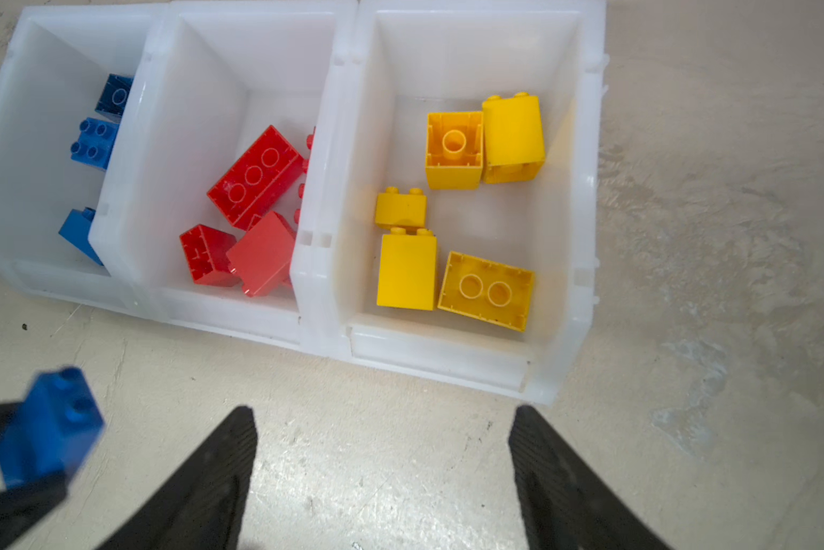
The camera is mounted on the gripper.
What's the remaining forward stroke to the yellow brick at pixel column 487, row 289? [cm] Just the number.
10.4
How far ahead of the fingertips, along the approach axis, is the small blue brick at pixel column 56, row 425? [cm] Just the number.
3.3
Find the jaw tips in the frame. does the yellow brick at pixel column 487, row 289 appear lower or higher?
higher
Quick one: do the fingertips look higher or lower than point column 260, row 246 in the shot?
lower
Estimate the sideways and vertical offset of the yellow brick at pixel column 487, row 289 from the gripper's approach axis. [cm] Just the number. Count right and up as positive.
6.0, -3.4
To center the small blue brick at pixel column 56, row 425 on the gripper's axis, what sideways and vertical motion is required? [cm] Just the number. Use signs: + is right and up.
-12.8, -4.2
